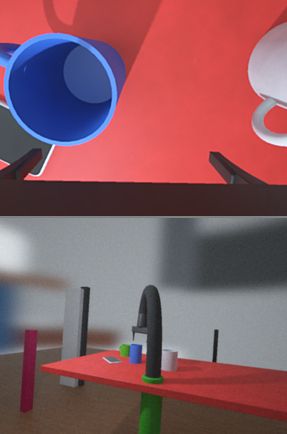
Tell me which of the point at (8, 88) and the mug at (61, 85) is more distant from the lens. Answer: The mug at (61, 85) is the more distant one.
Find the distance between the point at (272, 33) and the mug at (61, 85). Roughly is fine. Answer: Just about 0.22 meters.
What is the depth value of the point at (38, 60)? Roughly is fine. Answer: Approximately 0.16 meters.
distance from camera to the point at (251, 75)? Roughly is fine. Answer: About 0.23 meters.
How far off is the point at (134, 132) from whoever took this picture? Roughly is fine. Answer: Close to 0.26 meters.
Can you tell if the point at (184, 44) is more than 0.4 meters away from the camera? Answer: no
